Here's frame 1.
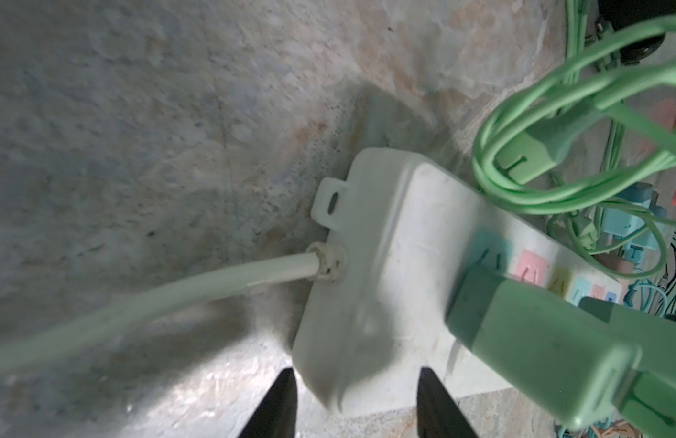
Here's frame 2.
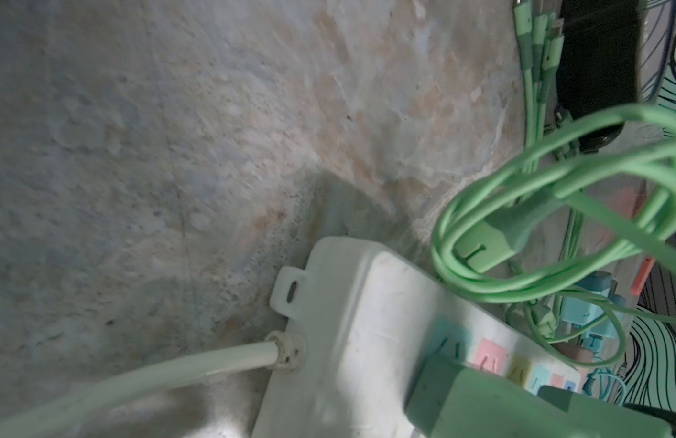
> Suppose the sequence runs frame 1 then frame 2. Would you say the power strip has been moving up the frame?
no
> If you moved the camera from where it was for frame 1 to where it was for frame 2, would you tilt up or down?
up
